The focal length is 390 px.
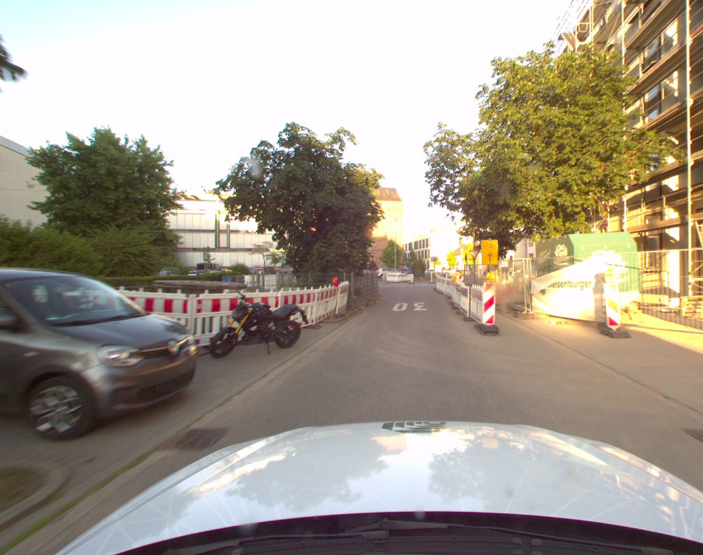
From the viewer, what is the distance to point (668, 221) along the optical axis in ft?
42.5

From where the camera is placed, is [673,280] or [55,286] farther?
[673,280]

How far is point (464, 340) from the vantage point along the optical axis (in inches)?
334

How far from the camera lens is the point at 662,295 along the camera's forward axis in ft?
48.8

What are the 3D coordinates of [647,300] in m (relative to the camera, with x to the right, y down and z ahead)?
(13.36, 1.06, 15.96)

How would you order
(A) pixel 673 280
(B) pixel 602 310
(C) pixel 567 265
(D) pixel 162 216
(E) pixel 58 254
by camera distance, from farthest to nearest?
(D) pixel 162 216 > (A) pixel 673 280 > (E) pixel 58 254 > (C) pixel 567 265 > (B) pixel 602 310

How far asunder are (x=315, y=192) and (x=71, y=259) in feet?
26.8

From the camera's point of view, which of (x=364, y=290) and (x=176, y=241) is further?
(x=176, y=241)

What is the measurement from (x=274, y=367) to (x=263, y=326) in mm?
1456

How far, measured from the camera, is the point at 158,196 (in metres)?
30.7

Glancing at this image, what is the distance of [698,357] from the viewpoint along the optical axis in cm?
605

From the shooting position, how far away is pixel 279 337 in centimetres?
833

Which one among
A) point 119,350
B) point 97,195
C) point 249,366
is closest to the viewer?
point 119,350

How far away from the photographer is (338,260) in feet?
53.2

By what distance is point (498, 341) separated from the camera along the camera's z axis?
825 centimetres

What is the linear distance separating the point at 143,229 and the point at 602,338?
29152mm

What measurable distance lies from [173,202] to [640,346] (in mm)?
32802

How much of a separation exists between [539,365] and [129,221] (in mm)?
30335

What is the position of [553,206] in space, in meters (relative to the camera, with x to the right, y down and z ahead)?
(7.69, -2.64, 13.90)

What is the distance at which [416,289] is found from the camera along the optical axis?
31.0m

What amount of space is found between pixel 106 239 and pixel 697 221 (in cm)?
2817

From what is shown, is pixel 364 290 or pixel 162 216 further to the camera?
pixel 162 216

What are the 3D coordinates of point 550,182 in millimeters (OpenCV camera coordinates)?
(8743, -4115, 16050)
